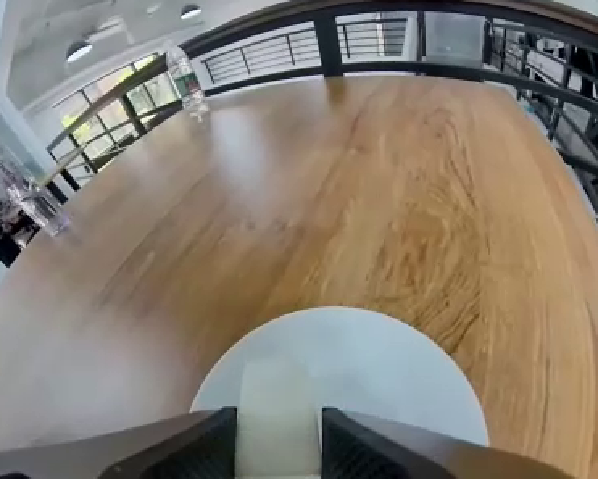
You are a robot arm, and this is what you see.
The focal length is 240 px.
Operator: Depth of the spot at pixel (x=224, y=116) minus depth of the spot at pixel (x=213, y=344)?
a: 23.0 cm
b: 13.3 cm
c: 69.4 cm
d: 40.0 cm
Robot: d
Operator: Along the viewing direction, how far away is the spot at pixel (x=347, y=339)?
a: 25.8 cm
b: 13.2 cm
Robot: b
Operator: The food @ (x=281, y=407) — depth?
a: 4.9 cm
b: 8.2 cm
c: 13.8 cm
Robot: b
